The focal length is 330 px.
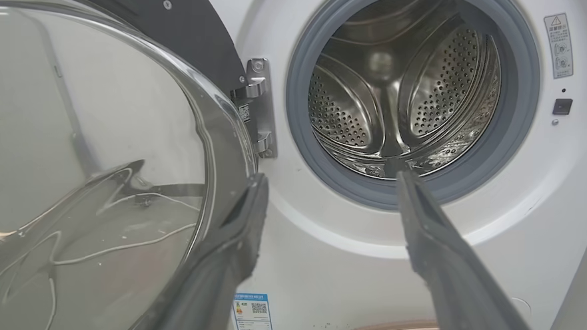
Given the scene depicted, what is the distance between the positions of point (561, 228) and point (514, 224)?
0.256 feet

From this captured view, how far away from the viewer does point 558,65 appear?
0.380 meters

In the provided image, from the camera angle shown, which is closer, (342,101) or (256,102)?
(256,102)

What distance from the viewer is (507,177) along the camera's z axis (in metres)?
0.457

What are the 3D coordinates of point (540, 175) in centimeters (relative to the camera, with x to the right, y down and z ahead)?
(36.8, 1.6, 44.5)

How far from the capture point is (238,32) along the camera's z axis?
41.8cm

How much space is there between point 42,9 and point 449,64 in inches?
26.98

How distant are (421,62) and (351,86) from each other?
0.582ft

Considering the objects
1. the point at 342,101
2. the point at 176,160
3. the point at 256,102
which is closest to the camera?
the point at 176,160

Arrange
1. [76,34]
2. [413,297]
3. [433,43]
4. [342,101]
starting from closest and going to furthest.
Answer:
[76,34] → [413,297] → [433,43] → [342,101]

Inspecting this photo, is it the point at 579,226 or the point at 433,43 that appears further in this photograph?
the point at 433,43

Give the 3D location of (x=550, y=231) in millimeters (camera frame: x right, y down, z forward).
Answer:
(404, 107, 464)

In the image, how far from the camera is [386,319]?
1.945ft

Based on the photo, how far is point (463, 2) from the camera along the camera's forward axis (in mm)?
408

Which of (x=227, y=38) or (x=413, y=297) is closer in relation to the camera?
(x=227, y=38)

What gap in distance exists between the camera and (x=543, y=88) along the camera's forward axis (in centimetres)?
39.8

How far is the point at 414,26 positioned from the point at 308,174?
446mm

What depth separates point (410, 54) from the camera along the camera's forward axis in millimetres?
742

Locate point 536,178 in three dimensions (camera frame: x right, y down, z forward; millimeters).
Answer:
(365, 21, 448)

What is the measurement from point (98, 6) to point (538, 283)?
70.3 cm

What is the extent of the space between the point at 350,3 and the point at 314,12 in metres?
0.047

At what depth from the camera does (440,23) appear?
0.658 meters

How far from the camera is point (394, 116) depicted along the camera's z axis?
2.711ft
